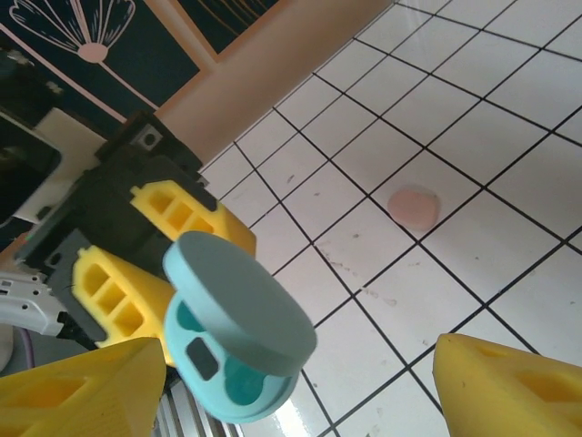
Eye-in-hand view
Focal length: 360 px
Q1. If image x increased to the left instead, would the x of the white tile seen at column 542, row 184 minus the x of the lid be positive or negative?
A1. negative

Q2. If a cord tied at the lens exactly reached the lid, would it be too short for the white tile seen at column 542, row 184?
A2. yes

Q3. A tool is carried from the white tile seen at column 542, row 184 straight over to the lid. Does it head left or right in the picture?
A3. left

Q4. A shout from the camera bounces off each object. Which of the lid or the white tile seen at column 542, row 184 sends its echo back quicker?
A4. the lid

